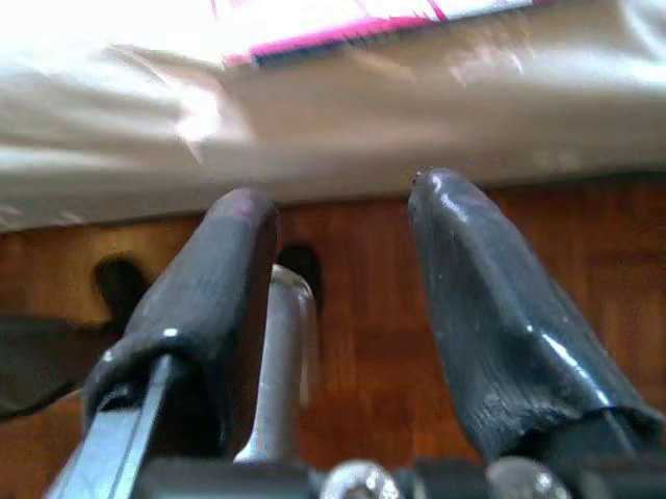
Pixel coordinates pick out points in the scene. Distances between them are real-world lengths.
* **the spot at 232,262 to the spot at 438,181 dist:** 0.046 metres
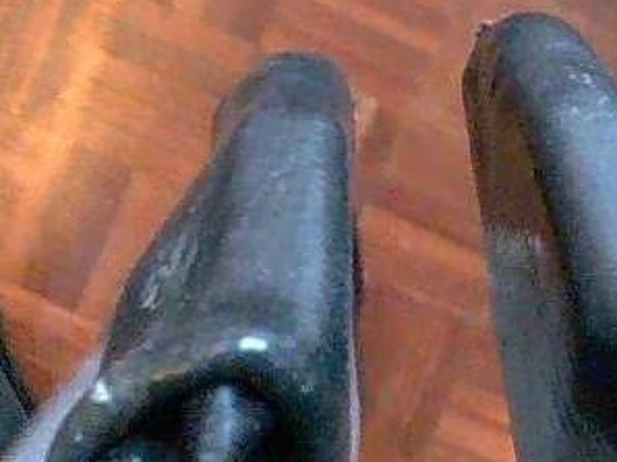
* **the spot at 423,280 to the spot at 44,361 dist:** 0.320 metres
